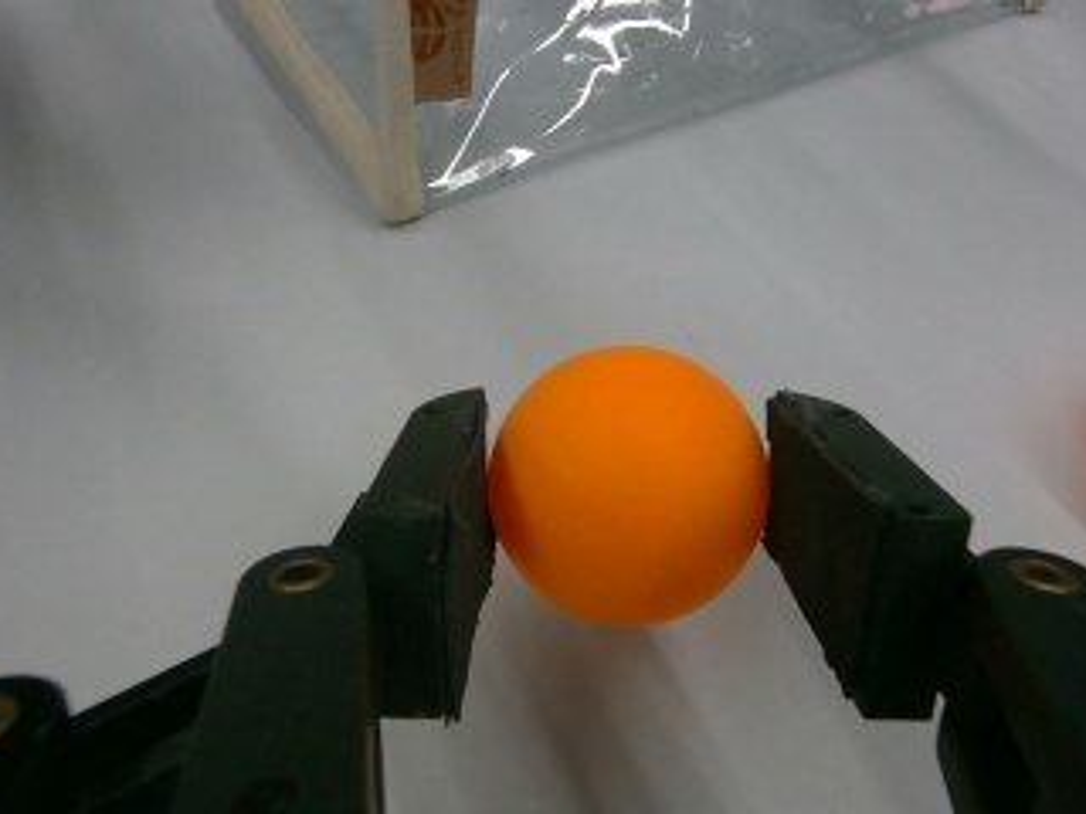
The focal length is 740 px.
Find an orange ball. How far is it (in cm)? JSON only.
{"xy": [626, 459], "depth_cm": 7.6}
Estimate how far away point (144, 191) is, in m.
0.19
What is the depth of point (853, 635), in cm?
7.2
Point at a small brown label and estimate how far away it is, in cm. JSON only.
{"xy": [446, 39], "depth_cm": 16.8}
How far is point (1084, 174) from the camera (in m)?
0.21
